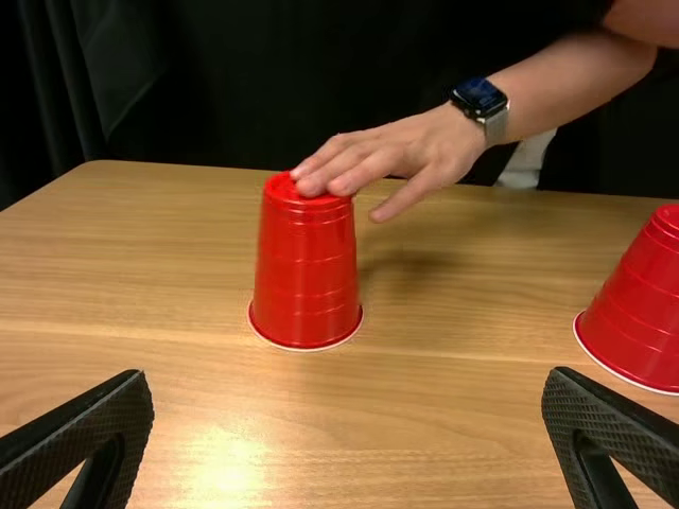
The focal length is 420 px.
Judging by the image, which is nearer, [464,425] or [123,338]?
[464,425]

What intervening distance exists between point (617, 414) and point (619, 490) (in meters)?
0.011

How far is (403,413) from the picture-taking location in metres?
0.268

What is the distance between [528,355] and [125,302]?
328 mm

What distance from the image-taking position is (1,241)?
0.412 meters

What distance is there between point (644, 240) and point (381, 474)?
24.0 cm

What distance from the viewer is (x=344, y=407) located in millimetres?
269

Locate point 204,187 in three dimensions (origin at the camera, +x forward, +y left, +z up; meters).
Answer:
(0.553, 0.185, 0.087)

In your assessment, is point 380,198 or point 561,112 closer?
point 561,112

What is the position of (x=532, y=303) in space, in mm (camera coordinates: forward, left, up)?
(376, -172, -47)

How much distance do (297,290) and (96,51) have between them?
545 mm

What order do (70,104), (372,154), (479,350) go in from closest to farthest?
(372,154), (479,350), (70,104)

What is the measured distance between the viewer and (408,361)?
307mm

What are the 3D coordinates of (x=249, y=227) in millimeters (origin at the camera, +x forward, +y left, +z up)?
(466, 105, 28)

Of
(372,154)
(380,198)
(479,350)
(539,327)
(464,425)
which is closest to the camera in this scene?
(464,425)

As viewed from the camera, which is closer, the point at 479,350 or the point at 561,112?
the point at 479,350

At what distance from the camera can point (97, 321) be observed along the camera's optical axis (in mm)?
322

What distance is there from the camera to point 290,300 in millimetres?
297

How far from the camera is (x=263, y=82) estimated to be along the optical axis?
0.610m

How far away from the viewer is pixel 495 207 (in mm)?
551

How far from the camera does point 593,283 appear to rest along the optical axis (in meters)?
0.410

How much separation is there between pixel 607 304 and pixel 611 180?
1.366 ft

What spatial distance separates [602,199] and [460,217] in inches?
9.68
